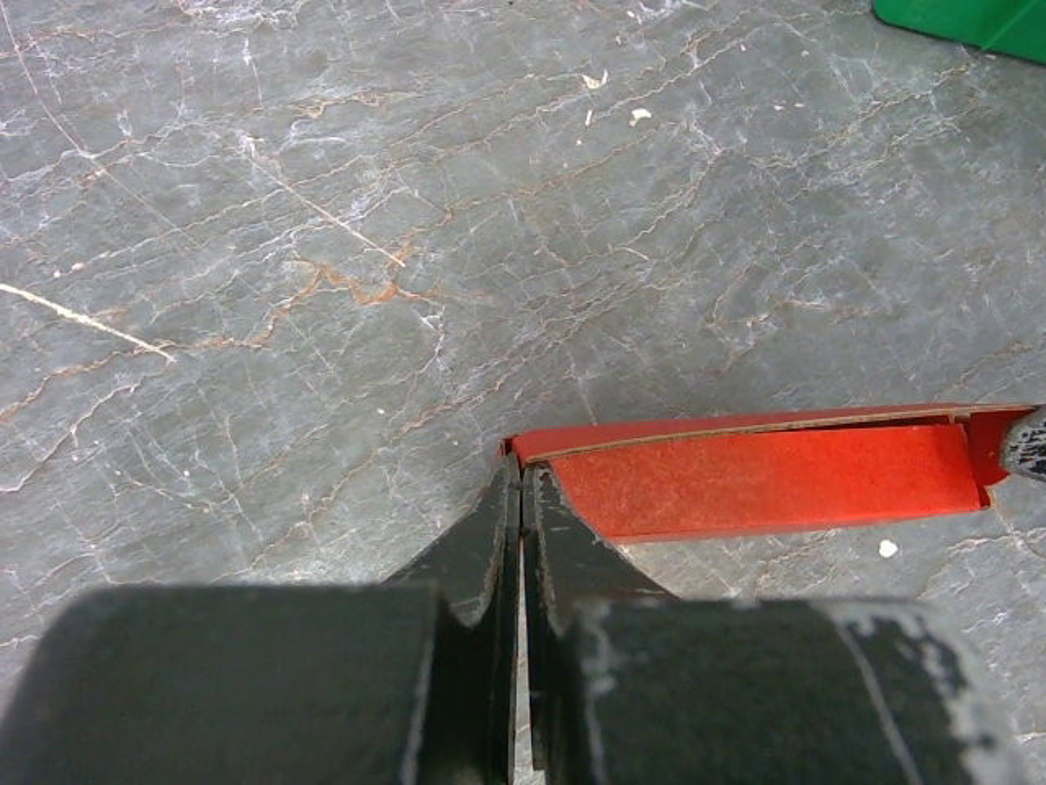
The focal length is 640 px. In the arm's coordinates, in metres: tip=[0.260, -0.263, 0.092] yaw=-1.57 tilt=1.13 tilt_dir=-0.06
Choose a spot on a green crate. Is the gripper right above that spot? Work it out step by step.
Green crate: at (992, 31)
Going straight down, the gripper lands at: (495, 508)
Offset right in the image ≈ 0.224 m
Offset up in the image ≈ 0.215 m
Image right, in the arm's axes = (cos(yaw), sin(yaw)) = (cos(-1.57), sin(-1.57)) = (0.001, -1.000)
Image up, in the arm's axes = (-sin(yaw), cos(yaw)) = (1.000, 0.001)
Move = offset right × image right + offset up × image up = 0.224 × (0.001, -1.000) + 0.215 × (1.000, 0.001) = (0.215, -0.224) m
Target = tip + move = (0.260, -0.263) + (0.215, -0.224) = (0.475, -0.487) m
Length of the move = √(0.215² + (-0.224)²) = 0.310 m
Lined up (within 0.02 m)? 0.310 ≥ 0.02, so no
